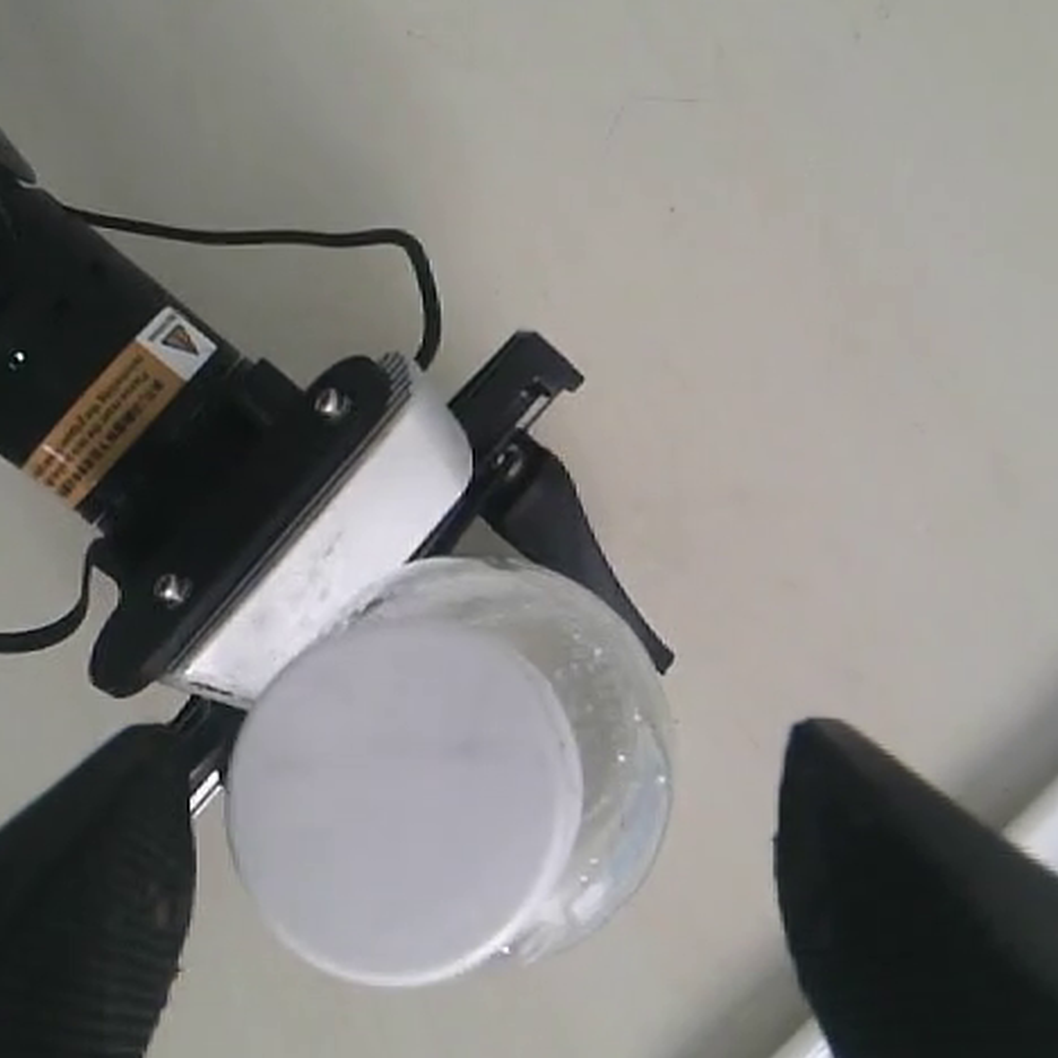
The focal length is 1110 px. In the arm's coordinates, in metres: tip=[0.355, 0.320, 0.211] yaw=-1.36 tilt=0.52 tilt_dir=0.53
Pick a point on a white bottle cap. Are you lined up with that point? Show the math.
White bottle cap: at (401, 796)
Where the gripper would land: (492, 804)
Offset right in the image ~ -0.010 m
Offset up in the image ~ 0.001 m
Image right, in the arm's axes = (cos(yaw), sin(yaw)) = (cos(-1.36), sin(-1.36)) = (0.209, -0.978)
Image up, in the arm's axes = (-sin(yaw), cos(yaw)) = (0.978, 0.209)
Move = offset right * image right + offset up * image up = -0.010 * (0.209, -0.978) + 0.001 * (0.978, 0.209) = (-0.001, 0.010) m
Goal = tip + move = (0.355, 0.320) + (-0.001, 0.010) = (0.354, 0.330) m
Length of the move = sqrt((-0.001)**2 + 0.010**2) = 0.010 m
Lined up (within 0.02 m)? 0.010 < 0.02, so yes
